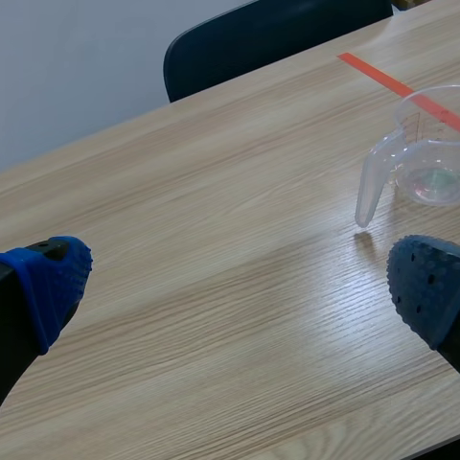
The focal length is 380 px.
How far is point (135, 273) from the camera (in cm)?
42.1
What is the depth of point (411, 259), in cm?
9.4
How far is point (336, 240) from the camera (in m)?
0.381
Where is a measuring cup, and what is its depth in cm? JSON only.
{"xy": [440, 152], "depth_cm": 31.7}
